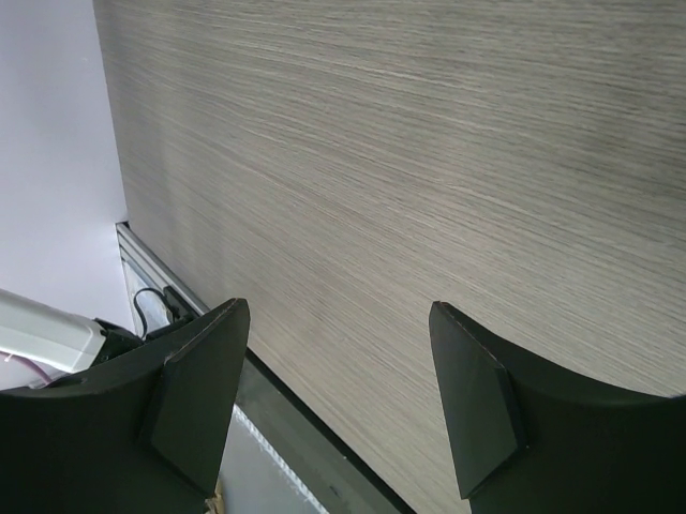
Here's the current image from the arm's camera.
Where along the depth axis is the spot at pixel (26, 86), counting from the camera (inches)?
~22.9 in.

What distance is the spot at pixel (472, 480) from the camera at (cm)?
~10.0 cm.

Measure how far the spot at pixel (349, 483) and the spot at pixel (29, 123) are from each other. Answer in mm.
~652 mm.

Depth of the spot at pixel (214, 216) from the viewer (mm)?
~468 mm.

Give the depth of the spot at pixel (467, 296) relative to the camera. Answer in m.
~0.253 m.

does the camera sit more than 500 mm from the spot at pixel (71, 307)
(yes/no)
Yes.

